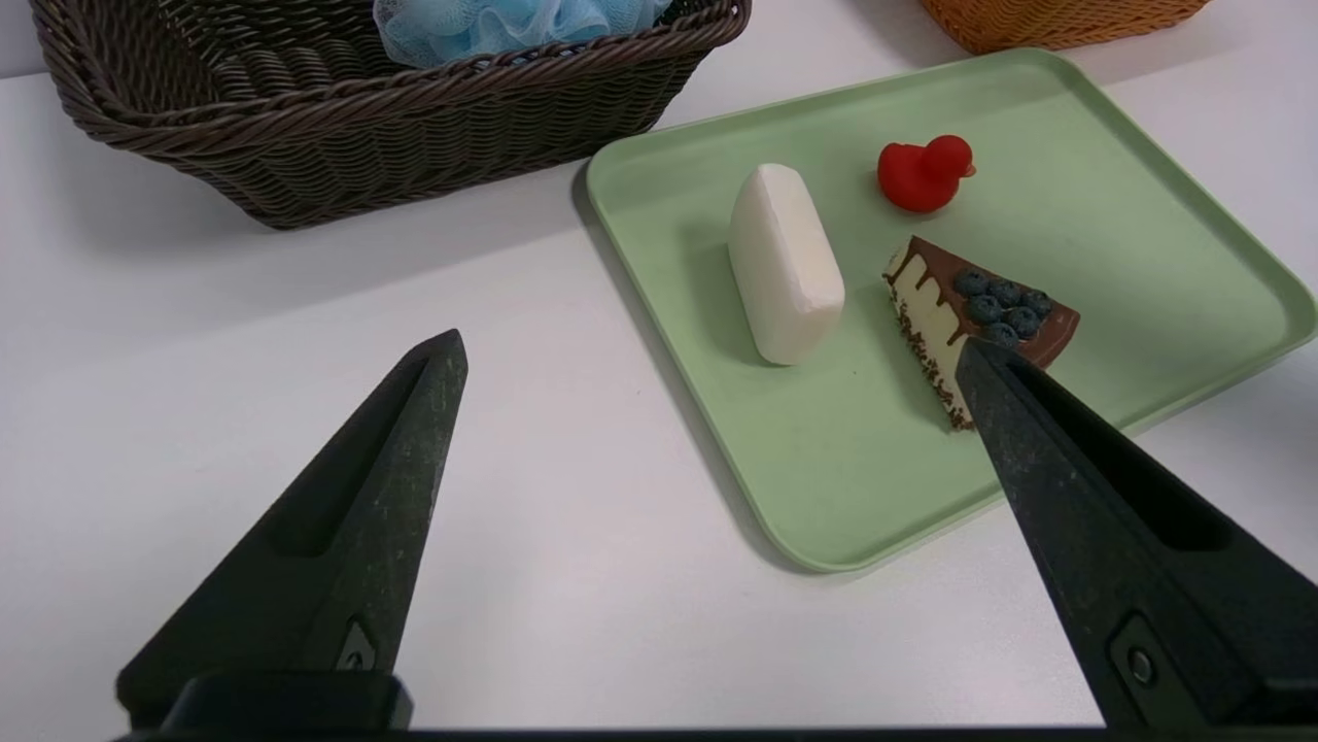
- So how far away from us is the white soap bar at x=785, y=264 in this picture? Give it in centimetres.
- About 29.9 cm.
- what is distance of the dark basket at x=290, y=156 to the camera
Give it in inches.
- About 11.2 in.
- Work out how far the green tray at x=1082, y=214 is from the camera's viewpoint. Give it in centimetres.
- About 42.0 cm.
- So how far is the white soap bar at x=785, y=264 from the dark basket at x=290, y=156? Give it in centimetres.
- About 22.1 cm.
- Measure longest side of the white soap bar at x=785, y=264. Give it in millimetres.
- About 91 mm.
